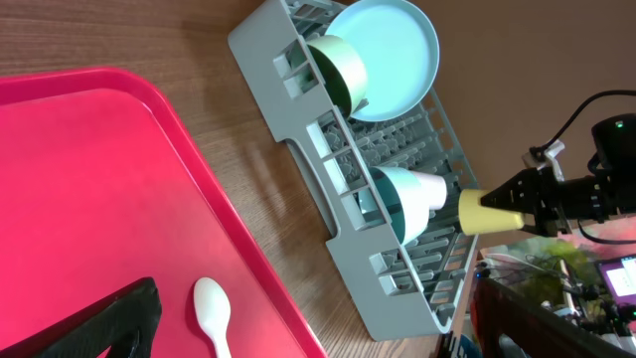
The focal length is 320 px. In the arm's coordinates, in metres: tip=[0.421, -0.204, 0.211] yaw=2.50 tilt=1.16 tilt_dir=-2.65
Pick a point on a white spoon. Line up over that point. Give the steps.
White spoon: at (211, 297)
Going straight down, the gripper lands at: (103, 331)
Gap right in the image ~ 0.077 m
Gap up in the image ~ 0.032 m
Image right, in the arm's axes = (cos(yaw), sin(yaw)) = (cos(2.50), sin(2.50)) = (-0.801, 0.598)
Image up, in the arm's axes = (-sin(yaw), cos(yaw)) = (-0.598, -0.801)
Move = gap right * image right + gap up * image up = 0.077 * (-0.801, 0.598) + 0.032 * (-0.598, -0.801) = (-0.081, 0.020) m
Goal = tip + move = (0.421, -0.204) + (-0.081, 0.020) = (0.340, -0.184) m
Distance to move = sqrt((-0.081)**2 + 0.020**2) = 0.083 m
Lined up before the move (within 0.02 m)? 0.083 >= 0.02, so no
